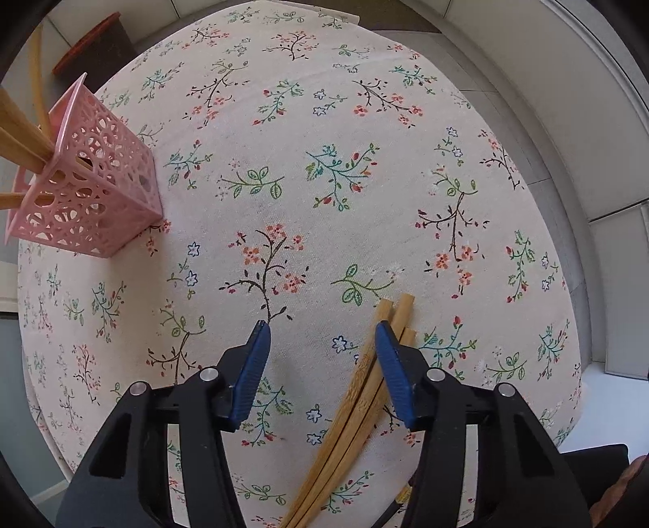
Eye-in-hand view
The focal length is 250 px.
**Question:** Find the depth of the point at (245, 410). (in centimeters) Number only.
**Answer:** 7.1

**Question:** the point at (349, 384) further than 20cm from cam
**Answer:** No.

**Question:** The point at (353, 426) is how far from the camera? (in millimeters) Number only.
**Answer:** 124

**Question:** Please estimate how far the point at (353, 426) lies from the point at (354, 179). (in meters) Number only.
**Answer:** 0.149

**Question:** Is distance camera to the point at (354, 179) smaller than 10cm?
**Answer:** No.

